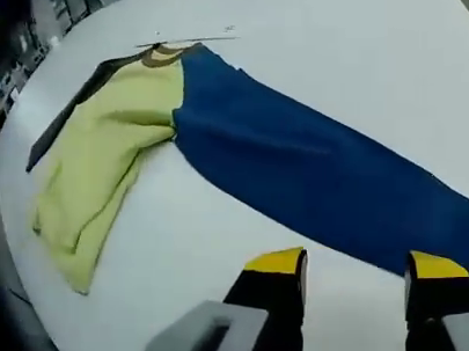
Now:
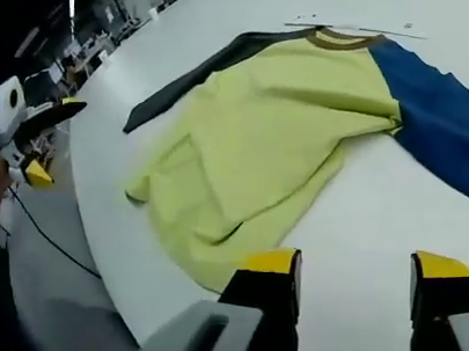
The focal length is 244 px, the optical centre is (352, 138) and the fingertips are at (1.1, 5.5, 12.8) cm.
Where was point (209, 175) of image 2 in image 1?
[63, 197]
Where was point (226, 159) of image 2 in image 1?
[76, 181]
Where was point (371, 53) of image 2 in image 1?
[182, 64]
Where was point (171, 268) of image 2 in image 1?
[58, 280]
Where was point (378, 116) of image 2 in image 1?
[164, 126]
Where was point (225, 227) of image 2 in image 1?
[73, 238]
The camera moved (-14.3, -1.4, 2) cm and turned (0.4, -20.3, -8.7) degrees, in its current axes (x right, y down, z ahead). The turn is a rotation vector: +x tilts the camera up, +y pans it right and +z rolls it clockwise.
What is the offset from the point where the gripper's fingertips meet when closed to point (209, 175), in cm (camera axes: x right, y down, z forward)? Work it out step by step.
Same point in image 1: (63, 197)
Lens distortion: too large to triangulate
Depth: about 22.0 cm
Right of the camera: about -14.8 cm
Down from the camera: about 3.8 cm
From the fingertips = (right, down, depth) - fingertips = (-14.8, 3.8, 22.0) - (1.1, 5.5, 12.8) = (-15.9, -1.7, 9.2) cm
Between the fingers? no
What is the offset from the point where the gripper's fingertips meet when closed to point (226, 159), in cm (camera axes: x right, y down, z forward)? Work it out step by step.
Same point in image 1: (76, 181)
Lens distortion: too large to triangulate
Depth: about 24.3 cm
Right of the camera: about -13.8 cm
Down from the camera: about 2.3 cm
From the fingertips = (right, down, depth) - fingertips = (-13.8, 2.3, 24.3) - (1.1, 5.5, 12.8) = (-14.9, -3.2, 11.5) cm
Between the fingers? no
